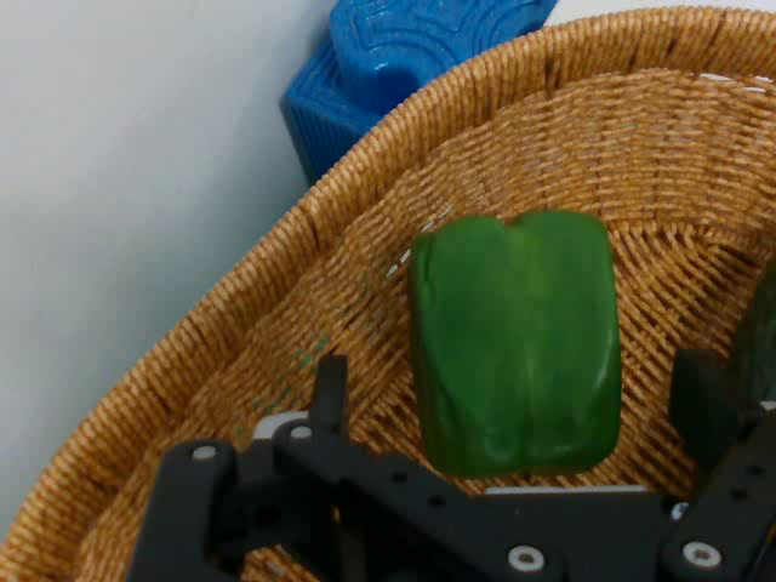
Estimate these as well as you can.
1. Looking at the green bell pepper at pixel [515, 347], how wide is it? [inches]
Around 2.4 inches across.
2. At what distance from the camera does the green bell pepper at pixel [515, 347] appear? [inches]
I'd say 8.1 inches.
